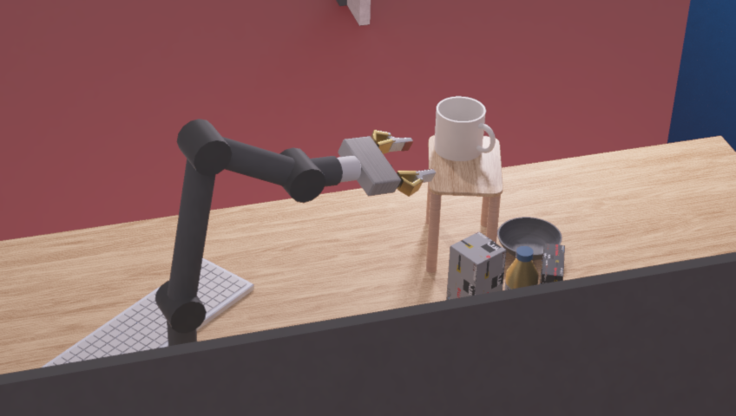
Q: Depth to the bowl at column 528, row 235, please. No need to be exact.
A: 10 feet
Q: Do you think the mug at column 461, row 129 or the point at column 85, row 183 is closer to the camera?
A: the mug at column 461, row 129
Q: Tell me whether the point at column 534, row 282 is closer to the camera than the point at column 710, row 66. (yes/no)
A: yes
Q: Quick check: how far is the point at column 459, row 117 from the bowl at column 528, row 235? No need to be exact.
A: 1 foot
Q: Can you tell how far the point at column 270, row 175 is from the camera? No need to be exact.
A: 8 feet
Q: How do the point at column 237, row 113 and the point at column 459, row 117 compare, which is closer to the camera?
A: the point at column 459, row 117
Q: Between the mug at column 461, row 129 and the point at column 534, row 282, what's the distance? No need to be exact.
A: 1 foot
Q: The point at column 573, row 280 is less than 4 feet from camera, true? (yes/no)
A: no
